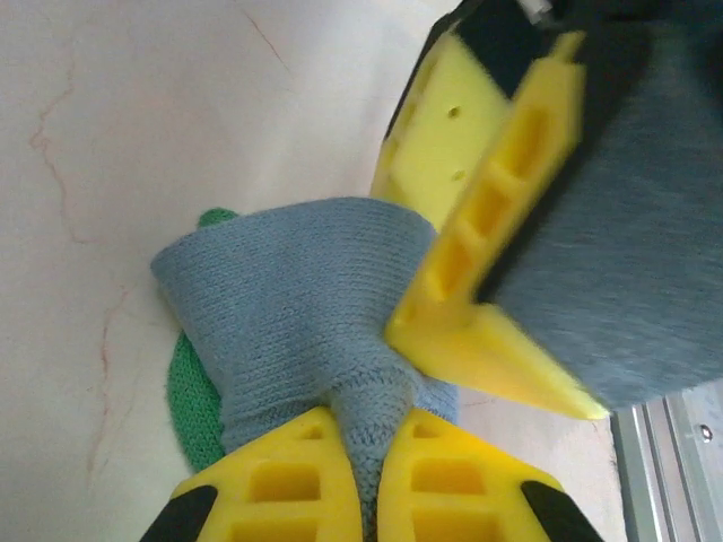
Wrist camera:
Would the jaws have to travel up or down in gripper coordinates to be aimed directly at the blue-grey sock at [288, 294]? up
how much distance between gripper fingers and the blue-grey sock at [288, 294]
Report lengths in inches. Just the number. 1.4
